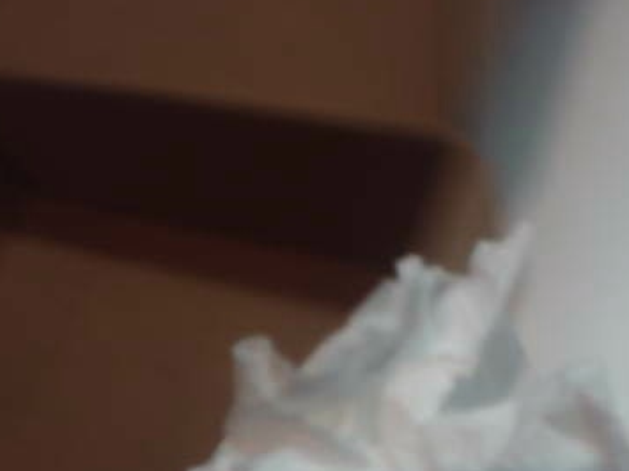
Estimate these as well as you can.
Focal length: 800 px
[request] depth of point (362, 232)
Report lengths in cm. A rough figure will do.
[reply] 25 centimetres
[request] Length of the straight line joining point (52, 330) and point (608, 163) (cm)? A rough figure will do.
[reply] 20 centimetres
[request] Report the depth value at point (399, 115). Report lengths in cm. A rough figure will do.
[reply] 22 centimetres
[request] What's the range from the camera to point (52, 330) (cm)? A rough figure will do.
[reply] 30 centimetres
